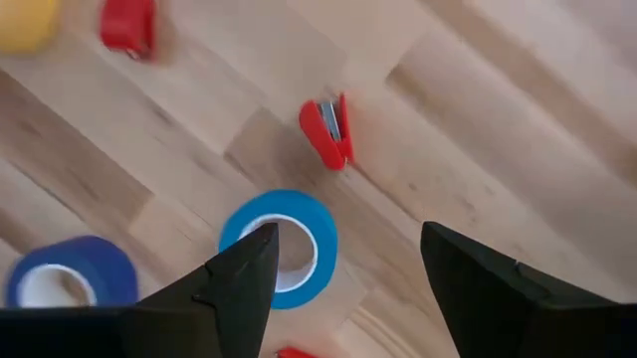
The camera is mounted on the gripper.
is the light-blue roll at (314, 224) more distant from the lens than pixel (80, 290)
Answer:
No
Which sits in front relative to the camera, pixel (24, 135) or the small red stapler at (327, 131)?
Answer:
Should be the small red stapler at (327, 131).
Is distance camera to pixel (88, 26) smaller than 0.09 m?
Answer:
No
